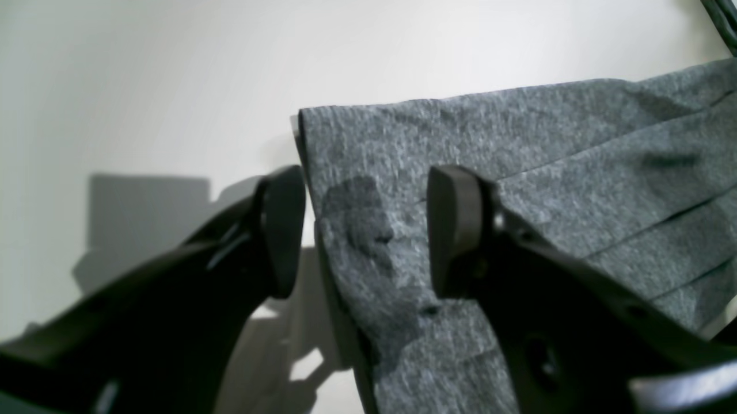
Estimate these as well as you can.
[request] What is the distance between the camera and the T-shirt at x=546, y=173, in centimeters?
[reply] 18.6 centimeters
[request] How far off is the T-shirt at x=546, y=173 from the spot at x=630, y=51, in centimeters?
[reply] 13.9 centimeters
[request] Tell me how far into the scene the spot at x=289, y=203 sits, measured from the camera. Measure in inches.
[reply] 3.9 inches
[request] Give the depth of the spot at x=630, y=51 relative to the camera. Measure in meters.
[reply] 0.231 meters
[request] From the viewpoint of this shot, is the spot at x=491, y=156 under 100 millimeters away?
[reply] no
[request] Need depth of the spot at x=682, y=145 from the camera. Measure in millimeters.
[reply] 221 millimeters
